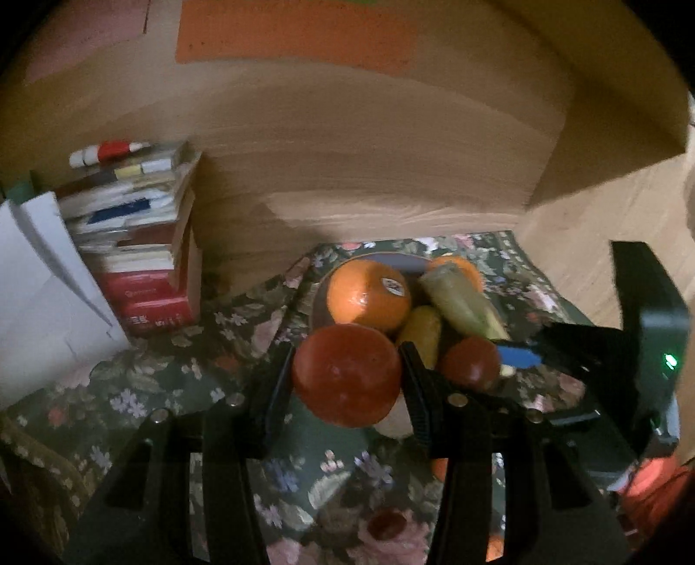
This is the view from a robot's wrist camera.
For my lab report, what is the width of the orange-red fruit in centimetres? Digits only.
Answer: 4.3
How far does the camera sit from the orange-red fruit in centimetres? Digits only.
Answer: 9.1
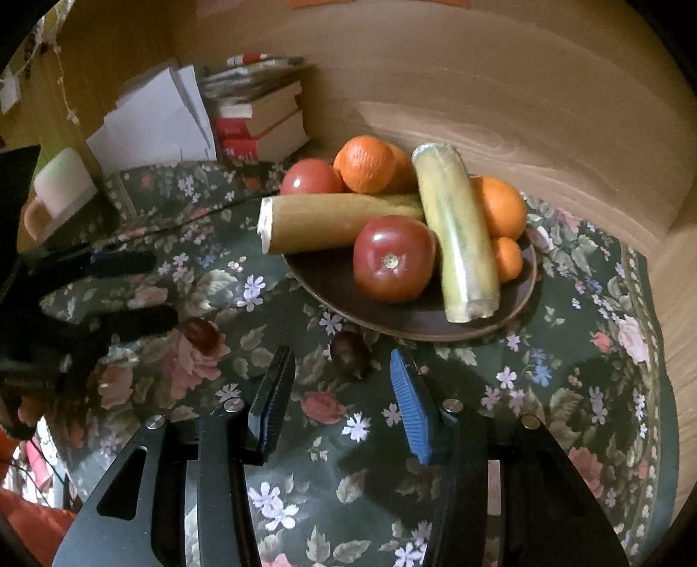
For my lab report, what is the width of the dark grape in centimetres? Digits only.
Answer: 2.4
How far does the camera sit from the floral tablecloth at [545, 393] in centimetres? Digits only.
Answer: 12.2
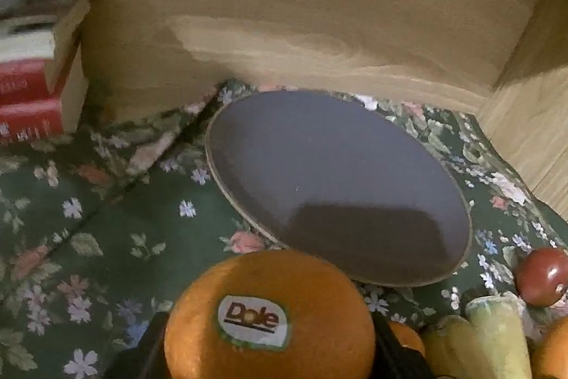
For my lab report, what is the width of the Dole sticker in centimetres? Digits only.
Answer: 1.9
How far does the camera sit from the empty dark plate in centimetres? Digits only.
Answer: 21.9
